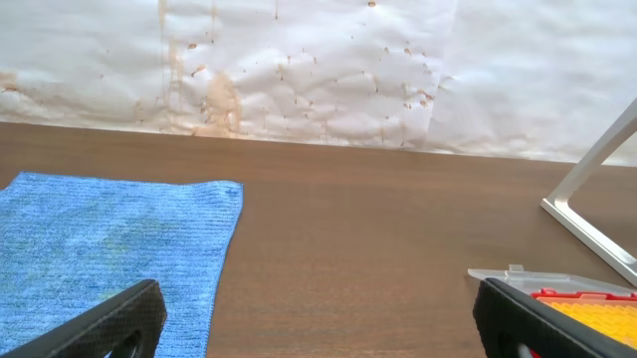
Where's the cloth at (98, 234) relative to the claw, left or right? left
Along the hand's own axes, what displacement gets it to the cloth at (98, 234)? left 0.240 m / down 0.130 m / forward 0.194 m
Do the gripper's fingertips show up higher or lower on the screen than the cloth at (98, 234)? lower
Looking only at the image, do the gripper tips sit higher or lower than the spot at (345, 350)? higher
